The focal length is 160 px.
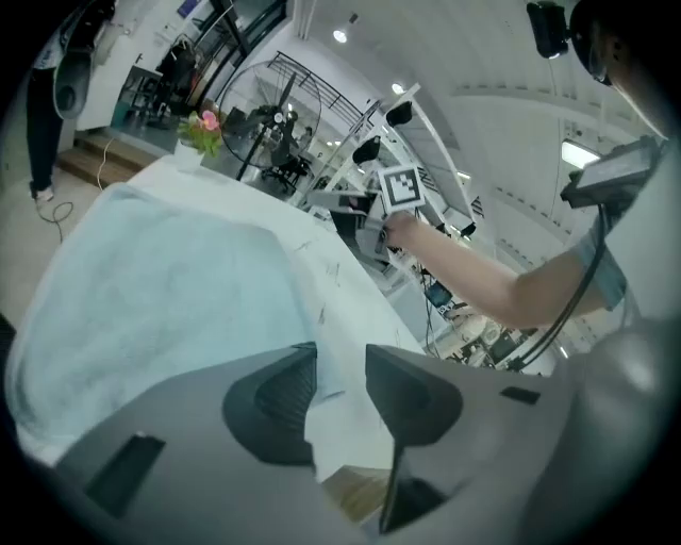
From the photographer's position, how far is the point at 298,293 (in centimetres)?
28.5

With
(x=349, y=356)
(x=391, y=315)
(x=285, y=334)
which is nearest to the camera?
(x=285, y=334)

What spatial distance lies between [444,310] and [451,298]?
0.180 metres

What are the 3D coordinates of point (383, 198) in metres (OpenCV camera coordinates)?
(0.067, -0.107, 0.230)

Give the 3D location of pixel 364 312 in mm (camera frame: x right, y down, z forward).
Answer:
(62, 110, 392)

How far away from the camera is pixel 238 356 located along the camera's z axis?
14.4 centimetres

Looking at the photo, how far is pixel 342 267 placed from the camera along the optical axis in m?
0.496

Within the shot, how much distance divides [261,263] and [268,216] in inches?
8.25

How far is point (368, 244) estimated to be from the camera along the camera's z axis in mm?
281

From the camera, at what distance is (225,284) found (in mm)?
194

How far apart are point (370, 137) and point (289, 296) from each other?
1.312 meters

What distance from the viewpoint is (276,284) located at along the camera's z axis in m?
0.263

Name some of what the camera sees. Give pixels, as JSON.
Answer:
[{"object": "towel", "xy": [160, 298]}]

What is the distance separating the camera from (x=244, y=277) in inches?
8.90

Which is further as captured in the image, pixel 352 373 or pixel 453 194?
pixel 453 194

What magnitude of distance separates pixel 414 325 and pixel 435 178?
194.5 centimetres

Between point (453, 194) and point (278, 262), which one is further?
point (453, 194)

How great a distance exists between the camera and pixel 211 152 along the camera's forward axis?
0.297 meters
